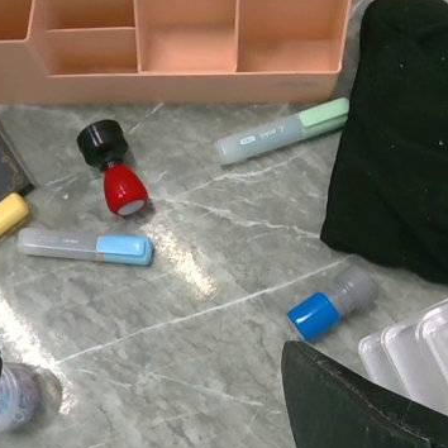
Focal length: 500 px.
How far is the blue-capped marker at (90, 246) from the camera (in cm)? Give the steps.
Physical size ≈ 12.1 cm
Edges: (17, 241), (154, 251)
Size in pixels = √((154 − 17)² + (251 − 241)²) = 137 px
Depth = focal length × physical size / size in pixels = 500 × 12.1 / 137 = 44.2 cm
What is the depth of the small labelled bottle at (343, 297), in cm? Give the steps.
Physical size ≈ 6.6 cm
Edges: (299, 331), (370, 278)
Size in pixels = √((370 − 299)² + (331 − 278)²) = 89 px
Depth = focal length × physical size / size in pixels = 500 × 6.6 / 89 = 37.1 cm
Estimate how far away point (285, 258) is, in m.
0.409
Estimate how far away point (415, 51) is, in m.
0.402
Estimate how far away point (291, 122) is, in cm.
41.6
